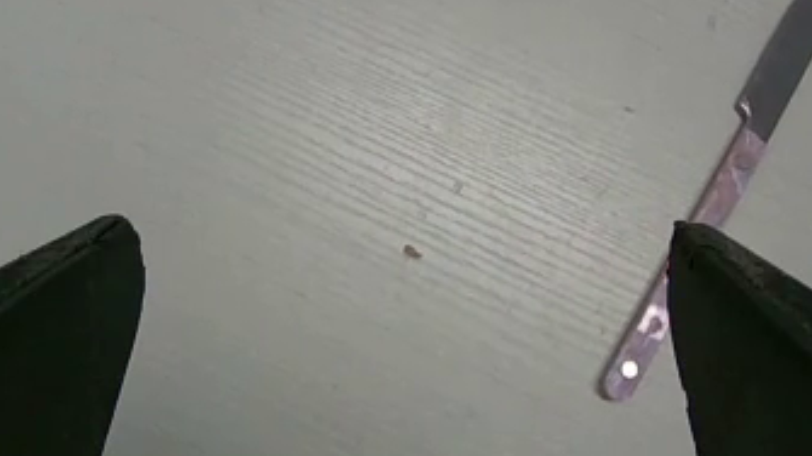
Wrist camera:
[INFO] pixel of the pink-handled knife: (x=747, y=124)
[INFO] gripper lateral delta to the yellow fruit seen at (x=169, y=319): no yellow fruit in this image
